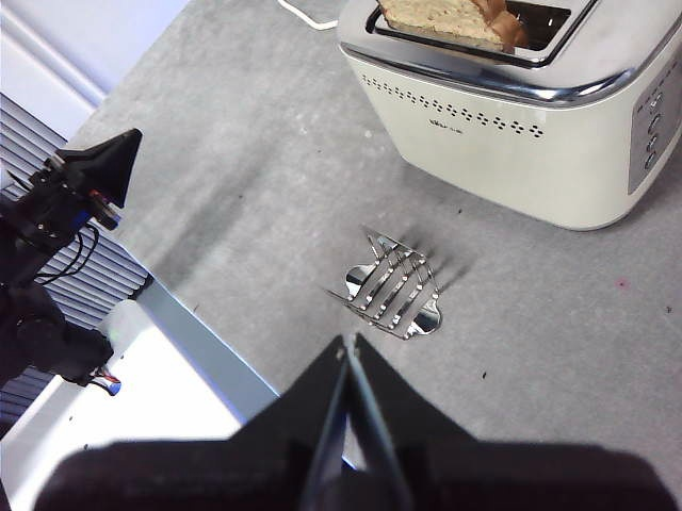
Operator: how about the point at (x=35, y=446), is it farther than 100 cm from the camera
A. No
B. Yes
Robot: A
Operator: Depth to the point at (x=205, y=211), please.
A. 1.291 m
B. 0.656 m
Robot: B
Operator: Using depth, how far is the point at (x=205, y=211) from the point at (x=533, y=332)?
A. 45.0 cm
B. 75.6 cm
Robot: A
